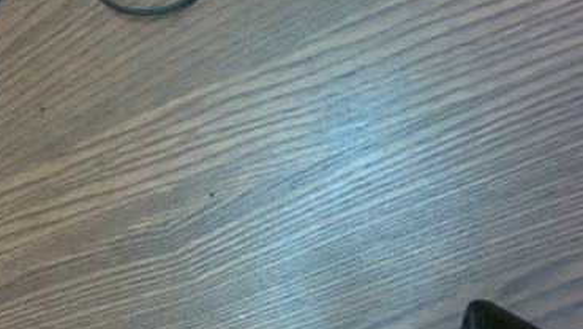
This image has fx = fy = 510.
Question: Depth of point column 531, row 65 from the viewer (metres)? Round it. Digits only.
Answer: 0.29

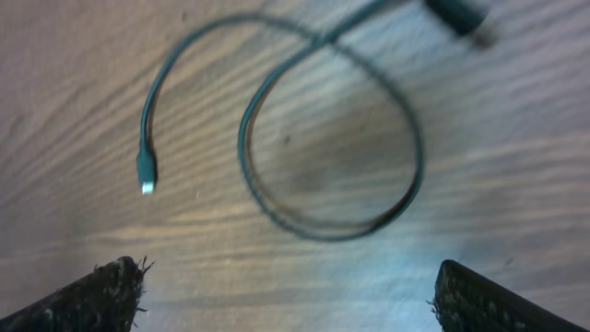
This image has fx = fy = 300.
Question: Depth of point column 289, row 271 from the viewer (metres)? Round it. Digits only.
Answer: 0.22

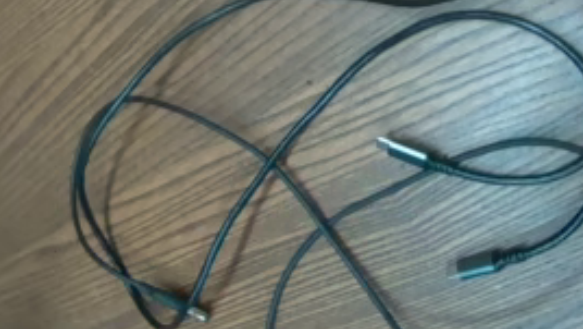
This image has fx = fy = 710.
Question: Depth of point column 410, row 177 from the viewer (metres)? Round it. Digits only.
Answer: 0.39

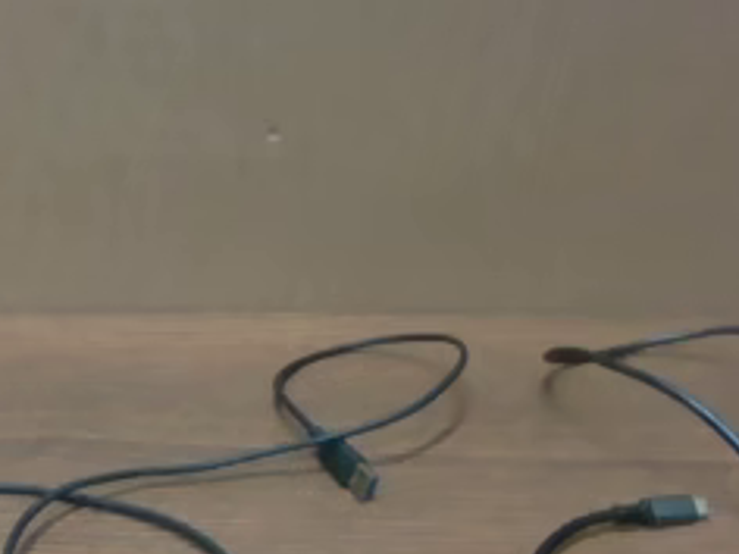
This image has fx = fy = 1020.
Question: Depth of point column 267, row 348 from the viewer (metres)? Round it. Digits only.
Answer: 0.59

